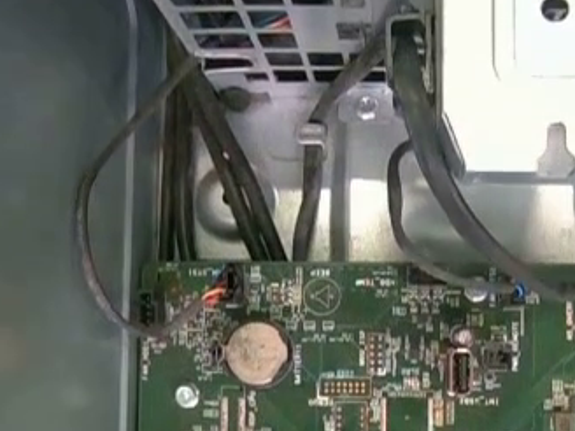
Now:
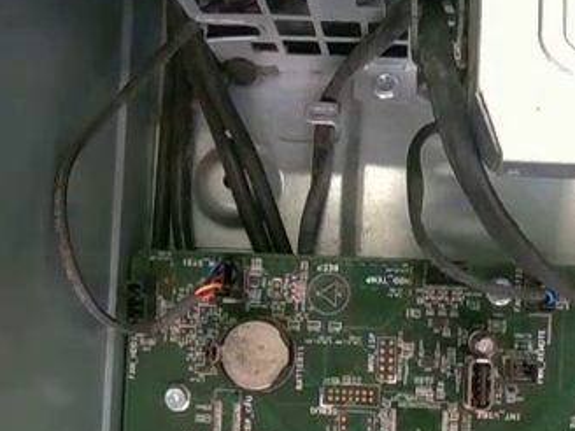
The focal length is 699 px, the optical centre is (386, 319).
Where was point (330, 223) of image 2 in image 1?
[321, 232]
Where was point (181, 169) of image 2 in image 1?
[184, 188]
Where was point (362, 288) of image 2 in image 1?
[351, 290]
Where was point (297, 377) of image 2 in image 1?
[295, 372]
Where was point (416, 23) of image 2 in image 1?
[390, 54]
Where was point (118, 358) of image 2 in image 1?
[132, 360]
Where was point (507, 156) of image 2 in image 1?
[470, 167]
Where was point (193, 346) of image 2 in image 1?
[200, 347]
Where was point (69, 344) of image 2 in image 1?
[90, 347]
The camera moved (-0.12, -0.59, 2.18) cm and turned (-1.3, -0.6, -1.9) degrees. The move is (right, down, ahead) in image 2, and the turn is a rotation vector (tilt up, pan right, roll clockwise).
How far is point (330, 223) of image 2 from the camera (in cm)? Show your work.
Match in image 1: (321, 232)
Lens distortion: small
Corrected for the turn = (321, 232) rotated by (1.3, 0.6, 1.9) degrees = (331, 214)
Disparity in y = 214 - 223 = -9 px, too small to triangulate
Depth by eye ≈ 22.3 cm
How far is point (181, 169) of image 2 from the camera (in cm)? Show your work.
Match in image 1: (184, 188)
Lens distortion: small
Corrected for the turn = (184, 188) rotated by (1.3, 0.6, 1.9) degrees = (196, 165)
Disparity in x = 196 - 181 = 15 px
Pixels from centre = 196 - 386 = -190 px
Depth = (focal length · move right - pixels from centre · move ahead) / disparity = (699 · (-0.12) - (-190) · 2.18) / 15 = (-83.88 - (-414.2)) / 15 = 330.32 / 15 = 22.0 cm
